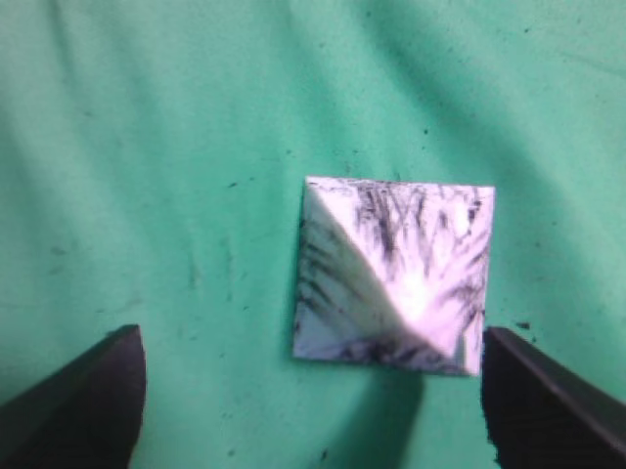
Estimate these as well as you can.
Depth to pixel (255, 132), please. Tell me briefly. It's roughly 16.5 cm from the lens.
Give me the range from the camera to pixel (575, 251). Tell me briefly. Maybe 16.2 cm.
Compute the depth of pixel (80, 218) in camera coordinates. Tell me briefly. The camera is 16.7 cm from pixel (80, 218).
